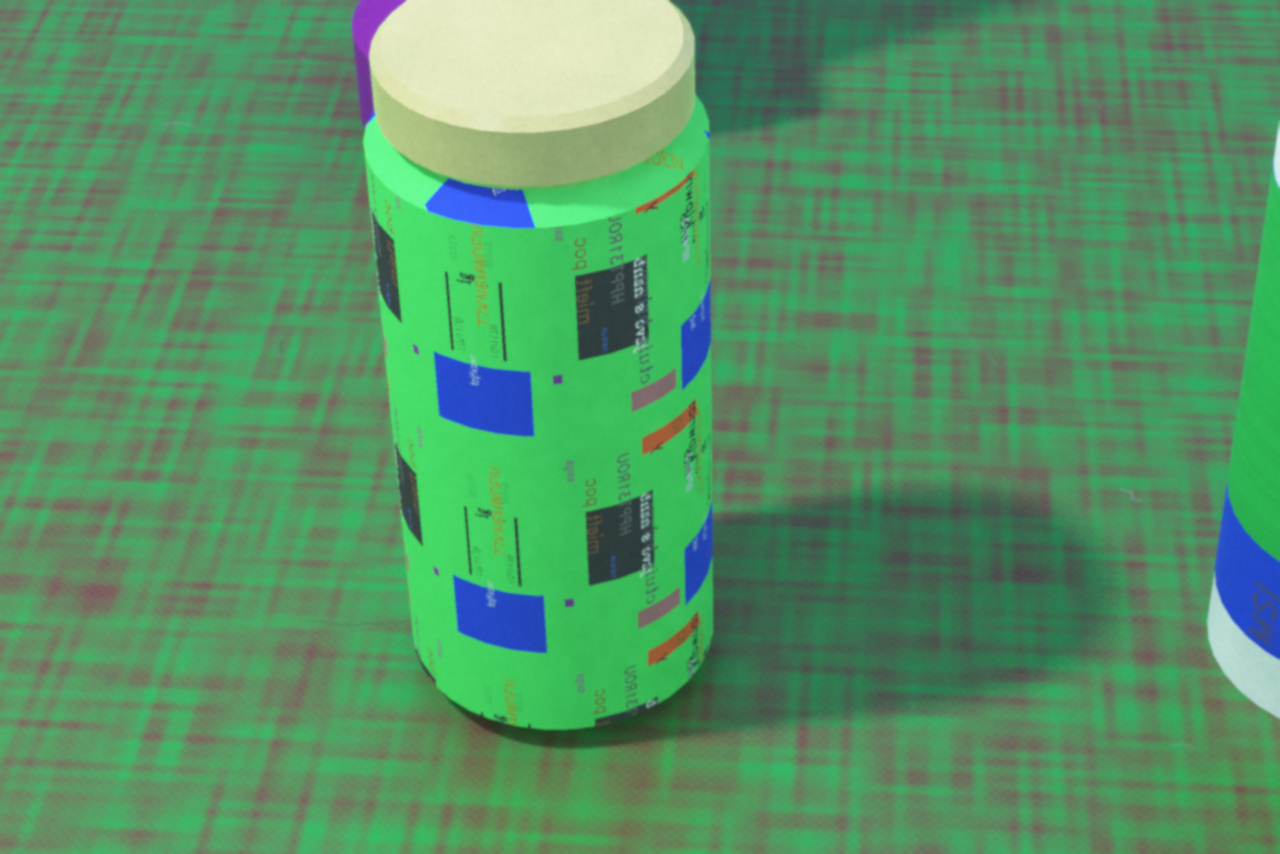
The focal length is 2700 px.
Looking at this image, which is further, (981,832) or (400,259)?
(981,832)

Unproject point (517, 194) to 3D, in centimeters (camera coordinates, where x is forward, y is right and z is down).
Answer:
(47.4, -2.2, -4.1)

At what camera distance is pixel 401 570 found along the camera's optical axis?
1.962 feet

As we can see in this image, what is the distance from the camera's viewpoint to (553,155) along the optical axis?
0.468 metres

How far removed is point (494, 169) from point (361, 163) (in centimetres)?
26.6

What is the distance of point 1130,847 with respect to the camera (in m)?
0.528

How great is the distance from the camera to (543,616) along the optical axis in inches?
20.87

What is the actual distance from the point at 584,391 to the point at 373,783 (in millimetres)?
103

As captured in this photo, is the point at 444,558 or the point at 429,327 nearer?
the point at 429,327

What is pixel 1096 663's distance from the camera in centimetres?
57.0

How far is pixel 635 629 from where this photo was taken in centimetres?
53.8

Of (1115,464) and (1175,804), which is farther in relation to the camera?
(1115,464)

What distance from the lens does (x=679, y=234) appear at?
49.0cm

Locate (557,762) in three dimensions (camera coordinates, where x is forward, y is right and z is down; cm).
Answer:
(55.0, -1.7, 6.8)

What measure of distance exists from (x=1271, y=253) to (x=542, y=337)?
13.9 cm

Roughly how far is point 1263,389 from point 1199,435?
0.356 ft

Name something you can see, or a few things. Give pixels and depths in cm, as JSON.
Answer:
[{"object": "jar", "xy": [547, 348], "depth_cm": 49.0}]

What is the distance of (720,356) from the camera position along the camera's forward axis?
65.8 cm
